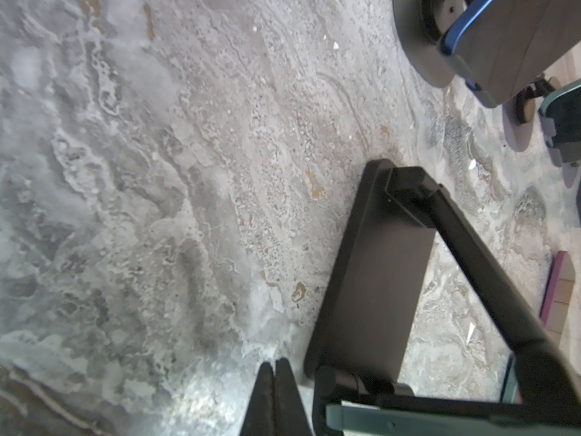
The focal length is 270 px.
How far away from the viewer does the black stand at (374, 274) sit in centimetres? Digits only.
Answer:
14.5
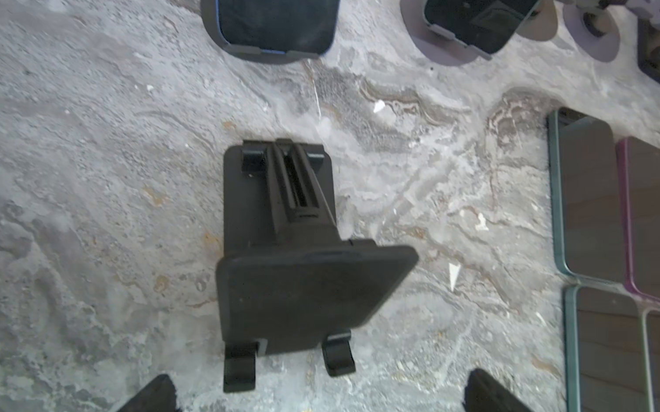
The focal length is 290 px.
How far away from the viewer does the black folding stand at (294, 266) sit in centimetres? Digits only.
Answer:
8.5
